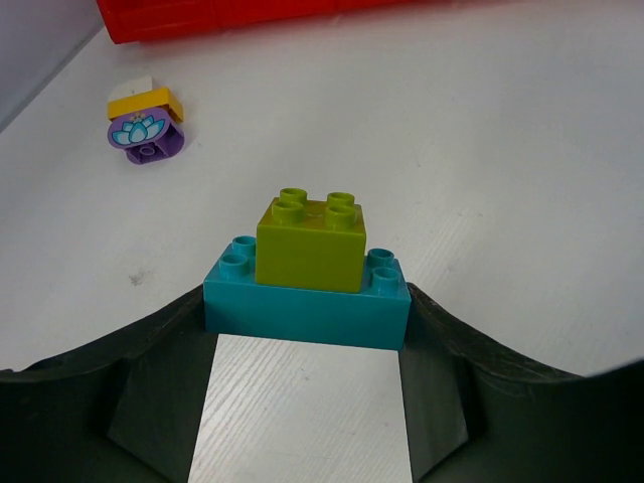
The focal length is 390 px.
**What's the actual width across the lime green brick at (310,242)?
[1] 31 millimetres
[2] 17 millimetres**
1

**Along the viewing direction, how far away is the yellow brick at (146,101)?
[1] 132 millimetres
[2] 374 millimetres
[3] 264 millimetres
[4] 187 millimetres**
2

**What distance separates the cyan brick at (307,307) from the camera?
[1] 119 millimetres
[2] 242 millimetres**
1

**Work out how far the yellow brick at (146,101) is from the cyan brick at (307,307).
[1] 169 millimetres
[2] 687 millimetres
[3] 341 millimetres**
3

